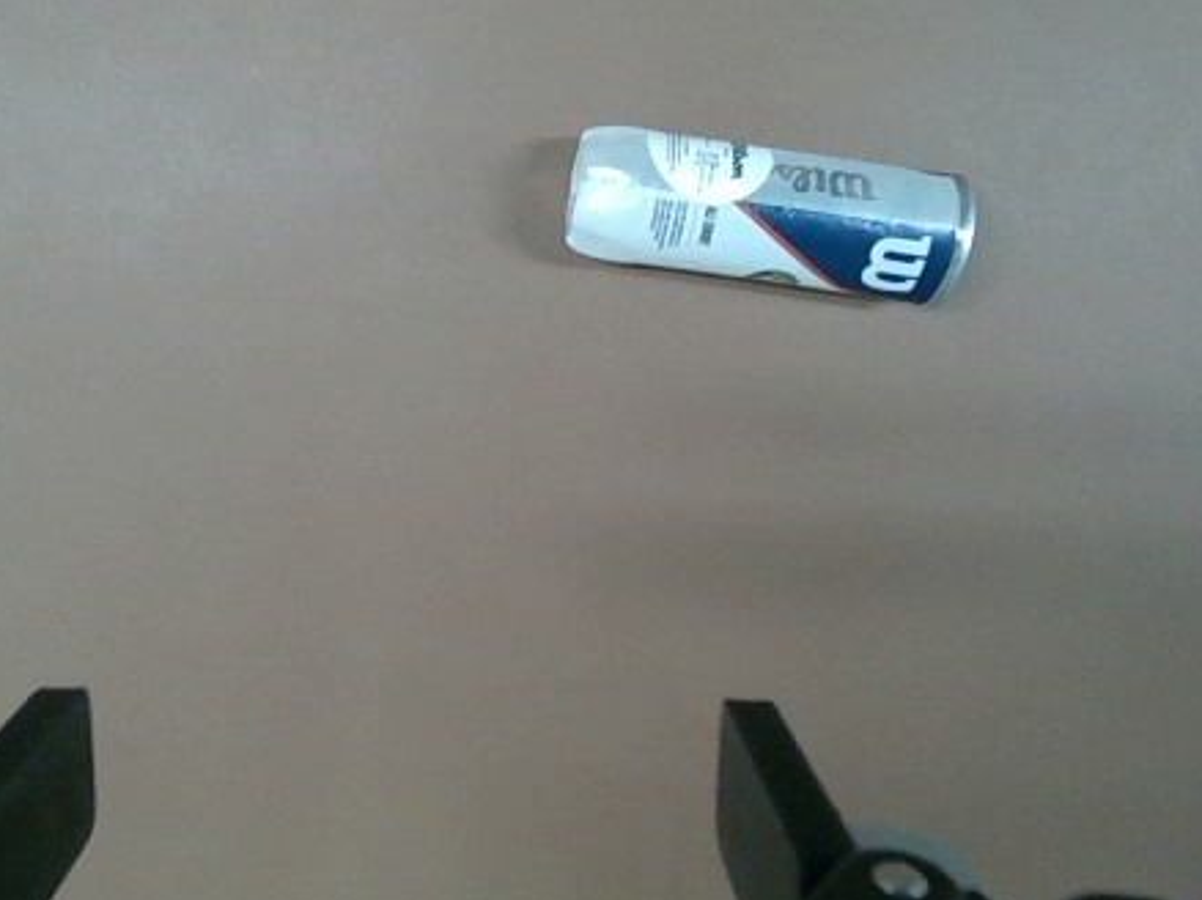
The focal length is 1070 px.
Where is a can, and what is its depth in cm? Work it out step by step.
Pixel: (660, 196)
Opposite edges: (573, 187), (970, 243)
Apparent span = √((970 - 573)² + (243 - 187)²) = 401 px
Physical span ≈ 21.5 cm
Distance from the camera = focal length × physical span / apparent span = 1070 × 21.5 / 401 = 57.4 cm
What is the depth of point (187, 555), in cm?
67.1
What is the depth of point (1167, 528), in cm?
65.5
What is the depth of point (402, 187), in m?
0.644
